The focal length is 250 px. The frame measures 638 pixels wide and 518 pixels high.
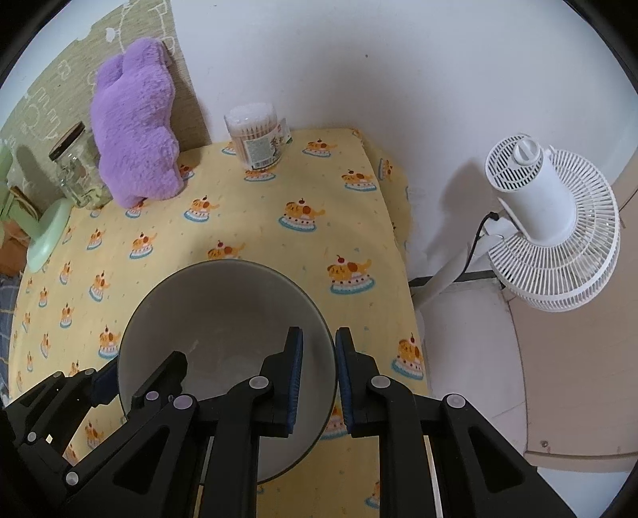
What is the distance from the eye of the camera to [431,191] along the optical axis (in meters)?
0.447

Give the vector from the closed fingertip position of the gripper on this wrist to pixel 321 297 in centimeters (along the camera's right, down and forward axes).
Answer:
(0.2, -1.7, 7.2)

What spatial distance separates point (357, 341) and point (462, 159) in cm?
40.3

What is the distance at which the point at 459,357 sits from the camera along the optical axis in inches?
32.92

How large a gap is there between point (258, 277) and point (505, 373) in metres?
1.159

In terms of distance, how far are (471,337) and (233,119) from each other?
1.082 m

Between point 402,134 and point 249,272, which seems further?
point 402,134

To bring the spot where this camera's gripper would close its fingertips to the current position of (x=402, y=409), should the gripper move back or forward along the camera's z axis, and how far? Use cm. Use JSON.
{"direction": "back", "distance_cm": 6.6}

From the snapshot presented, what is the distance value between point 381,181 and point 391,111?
11.8 cm

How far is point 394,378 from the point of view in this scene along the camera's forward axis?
0.170 m

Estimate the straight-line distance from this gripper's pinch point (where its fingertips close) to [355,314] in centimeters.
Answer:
7.2

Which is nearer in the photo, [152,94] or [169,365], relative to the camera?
[169,365]

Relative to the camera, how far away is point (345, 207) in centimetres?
24.0

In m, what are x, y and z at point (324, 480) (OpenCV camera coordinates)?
(0.005, 0.157, 0.136)

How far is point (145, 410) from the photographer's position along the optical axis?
7.5cm

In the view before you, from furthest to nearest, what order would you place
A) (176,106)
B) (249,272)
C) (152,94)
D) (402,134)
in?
(402,134), (176,106), (152,94), (249,272)

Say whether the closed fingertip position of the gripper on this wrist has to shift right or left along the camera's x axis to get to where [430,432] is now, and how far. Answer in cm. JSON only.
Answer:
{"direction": "right", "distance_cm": 3.7}

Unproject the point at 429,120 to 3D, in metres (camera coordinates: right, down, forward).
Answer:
(0.175, -0.239, 0.300)

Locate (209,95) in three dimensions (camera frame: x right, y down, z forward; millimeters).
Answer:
(-145, -240, 244)

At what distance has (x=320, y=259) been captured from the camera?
0.216 m

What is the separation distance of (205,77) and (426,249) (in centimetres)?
66.0

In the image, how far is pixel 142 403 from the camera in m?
0.082

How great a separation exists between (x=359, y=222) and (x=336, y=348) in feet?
0.500

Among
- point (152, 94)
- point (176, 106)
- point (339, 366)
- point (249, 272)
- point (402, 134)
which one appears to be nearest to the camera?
point (339, 366)

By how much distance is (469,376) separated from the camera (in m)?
0.798

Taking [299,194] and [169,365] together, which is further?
[299,194]

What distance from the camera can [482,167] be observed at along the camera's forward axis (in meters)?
0.381
